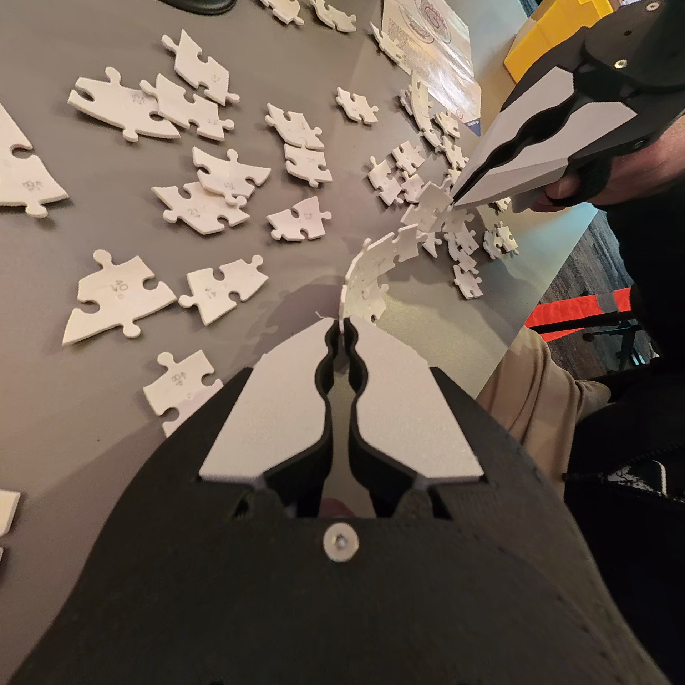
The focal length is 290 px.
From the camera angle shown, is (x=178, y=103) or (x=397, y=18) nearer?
(x=178, y=103)

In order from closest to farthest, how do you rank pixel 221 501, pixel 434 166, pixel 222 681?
pixel 222 681 < pixel 221 501 < pixel 434 166

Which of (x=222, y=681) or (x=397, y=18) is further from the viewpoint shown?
(x=397, y=18)

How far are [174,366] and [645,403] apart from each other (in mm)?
404

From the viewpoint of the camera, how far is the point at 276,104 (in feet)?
0.61

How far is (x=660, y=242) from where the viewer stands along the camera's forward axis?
28.5 centimetres

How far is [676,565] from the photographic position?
0.605ft

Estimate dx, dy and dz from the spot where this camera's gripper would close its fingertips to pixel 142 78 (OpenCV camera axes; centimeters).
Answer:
(-10.0, -12.2, 0.0)

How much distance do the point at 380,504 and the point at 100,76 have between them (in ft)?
0.82

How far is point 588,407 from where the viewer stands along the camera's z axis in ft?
1.15

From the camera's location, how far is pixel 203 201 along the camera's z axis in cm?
14.3

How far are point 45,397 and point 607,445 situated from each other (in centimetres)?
39.8

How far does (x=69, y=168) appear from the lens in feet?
0.39

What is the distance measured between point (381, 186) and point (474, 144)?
192 millimetres

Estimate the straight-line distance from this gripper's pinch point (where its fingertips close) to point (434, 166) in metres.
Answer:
0.22

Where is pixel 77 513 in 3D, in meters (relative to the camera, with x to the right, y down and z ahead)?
(-0.089, 0.058, 0.097)

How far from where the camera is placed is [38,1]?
4.99 inches

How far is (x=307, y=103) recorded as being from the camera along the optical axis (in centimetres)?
20.1

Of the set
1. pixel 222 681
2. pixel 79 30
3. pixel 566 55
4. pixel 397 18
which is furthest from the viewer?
pixel 397 18

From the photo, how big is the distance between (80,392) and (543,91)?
0.979 feet

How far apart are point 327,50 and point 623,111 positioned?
0.21 m

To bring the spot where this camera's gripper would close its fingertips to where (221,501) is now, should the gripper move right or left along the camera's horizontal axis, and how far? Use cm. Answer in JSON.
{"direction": "left", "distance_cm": 2.5}

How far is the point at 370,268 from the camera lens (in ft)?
0.54

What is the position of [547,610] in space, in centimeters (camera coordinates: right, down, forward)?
(3.0, 3.9, 4.2)

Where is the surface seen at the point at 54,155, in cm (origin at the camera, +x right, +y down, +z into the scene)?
(-11.7, -7.6, 11.7)

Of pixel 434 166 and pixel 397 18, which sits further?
pixel 397 18

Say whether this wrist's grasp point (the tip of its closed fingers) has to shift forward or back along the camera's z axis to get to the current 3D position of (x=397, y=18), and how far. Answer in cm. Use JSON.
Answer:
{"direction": "forward", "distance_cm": 15.4}
